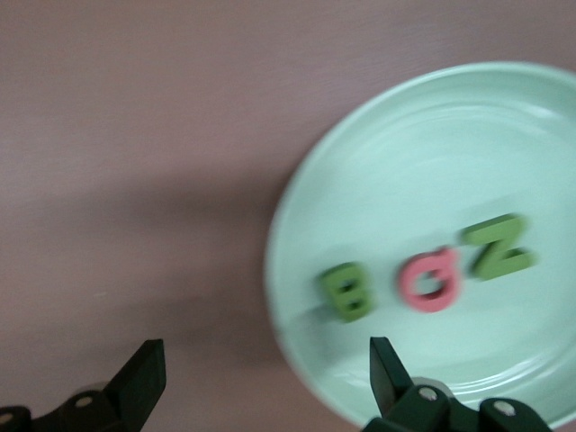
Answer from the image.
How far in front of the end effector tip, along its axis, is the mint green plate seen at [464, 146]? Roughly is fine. Roughly 2 centimetres.
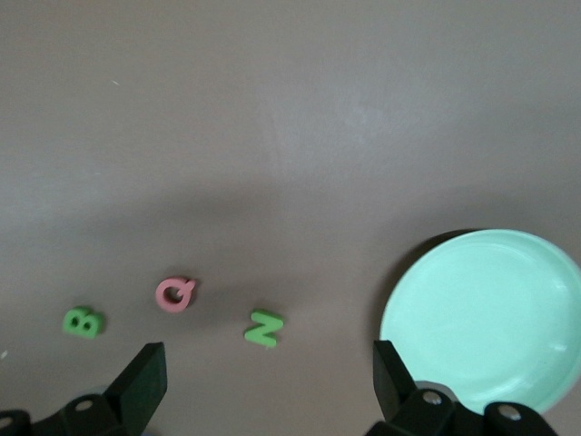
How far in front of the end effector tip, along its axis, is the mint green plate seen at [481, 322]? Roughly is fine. Roughly 17 centimetres.
